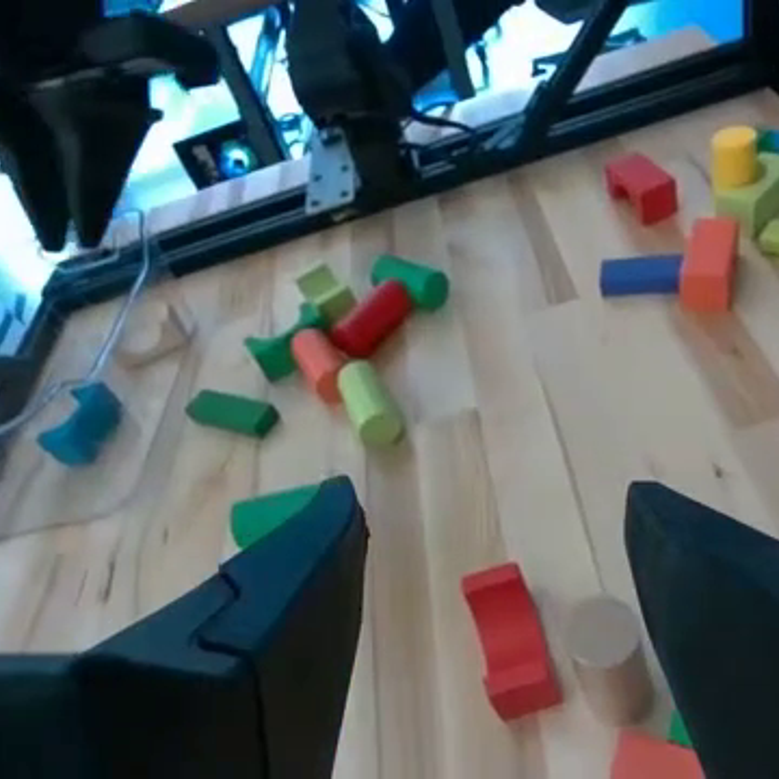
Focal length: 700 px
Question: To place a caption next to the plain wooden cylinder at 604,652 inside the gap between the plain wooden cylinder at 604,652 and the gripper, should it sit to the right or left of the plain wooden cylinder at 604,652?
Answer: left

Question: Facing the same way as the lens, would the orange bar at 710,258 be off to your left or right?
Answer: right

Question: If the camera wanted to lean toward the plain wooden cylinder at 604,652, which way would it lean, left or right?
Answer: right

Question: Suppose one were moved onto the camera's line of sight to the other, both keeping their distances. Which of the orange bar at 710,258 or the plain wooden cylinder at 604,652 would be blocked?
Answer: the orange bar

